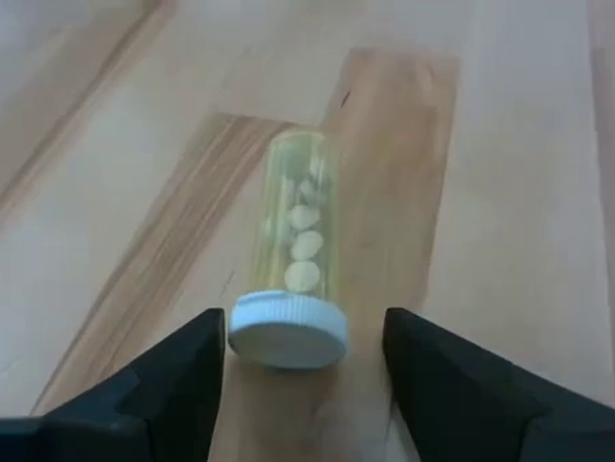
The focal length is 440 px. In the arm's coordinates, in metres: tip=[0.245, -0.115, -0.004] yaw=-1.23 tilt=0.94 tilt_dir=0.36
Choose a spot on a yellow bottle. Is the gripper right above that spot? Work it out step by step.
Yellow bottle: at (287, 321)
Going straight down, the gripper lands at: (307, 327)
Offset right in the picture ≈ -0.005 m
Offset up in the picture ≈ -0.008 m
Picture right, in the arm's axes = (cos(yaw), sin(yaw)) = (cos(-1.23), sin(-1.23)) = (0.334, -0.942)
Picture up, in the arm's axes = (-sin(yaw), cos(yaw)) = (0.942, 0.334)
Move = offset right × picture right + offset up × picture up = -0.005 × (0.334, -0.942) + (-0.008) × (0.942, 0.334) = (-0.009, 0.002) m
New position = tip + move = (0.245, -0.115) + (-0.009, 0.002) = (0.236, -0.113) m
Distance to move = √((-0.009)² + 0.002²) = 0.009 m
Lined up (within 0.02 m)? 0.009 < 0.02, so yes
